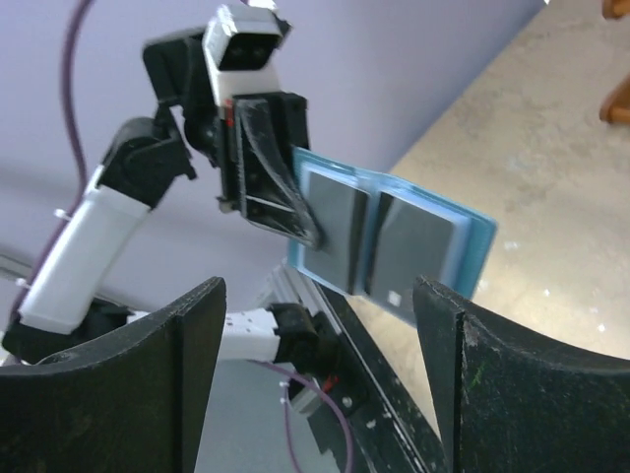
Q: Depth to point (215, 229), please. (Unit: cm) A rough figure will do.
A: 78
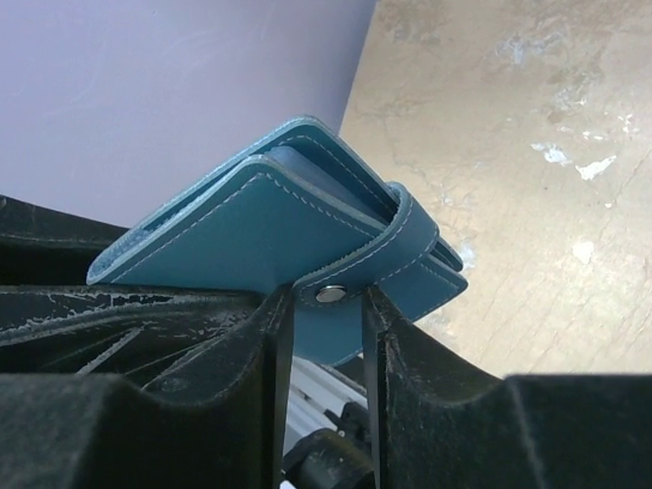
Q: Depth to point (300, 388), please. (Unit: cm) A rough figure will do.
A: 61
